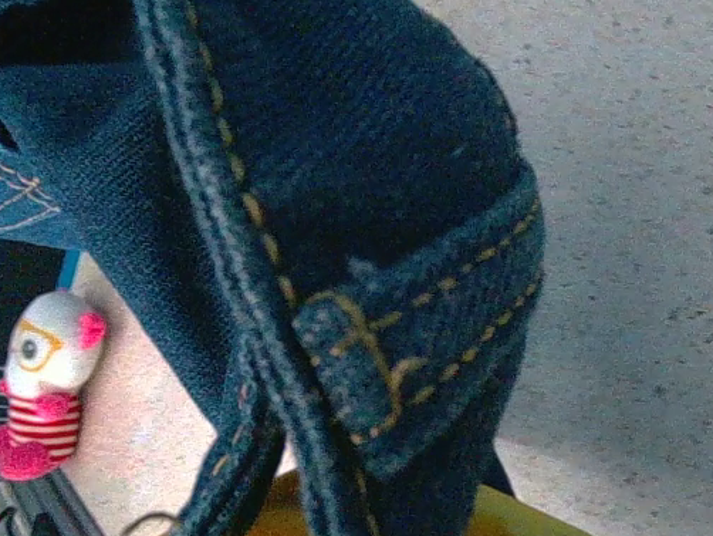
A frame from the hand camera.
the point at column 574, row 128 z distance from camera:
27.3 cm
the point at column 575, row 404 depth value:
24.3 cm
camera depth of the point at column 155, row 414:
50.4 cm
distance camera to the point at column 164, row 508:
45.9 cm
